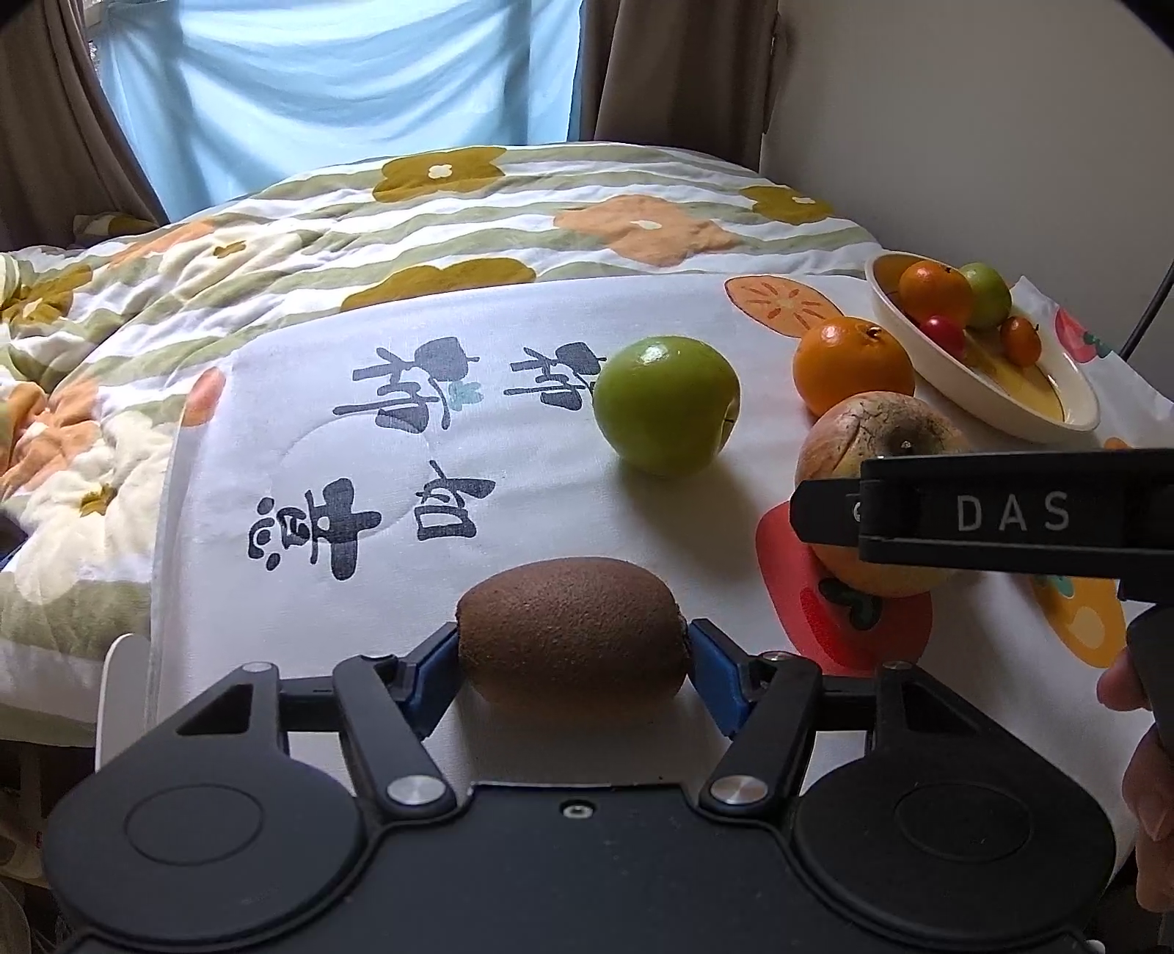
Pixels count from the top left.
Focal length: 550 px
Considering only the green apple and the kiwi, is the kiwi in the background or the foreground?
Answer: The foreground.
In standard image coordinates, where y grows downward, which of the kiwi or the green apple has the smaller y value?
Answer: The green apple.
